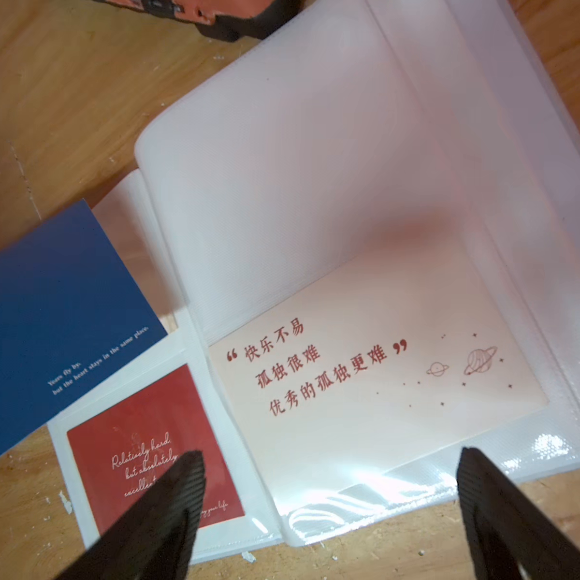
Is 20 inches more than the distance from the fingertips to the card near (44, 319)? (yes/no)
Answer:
yes
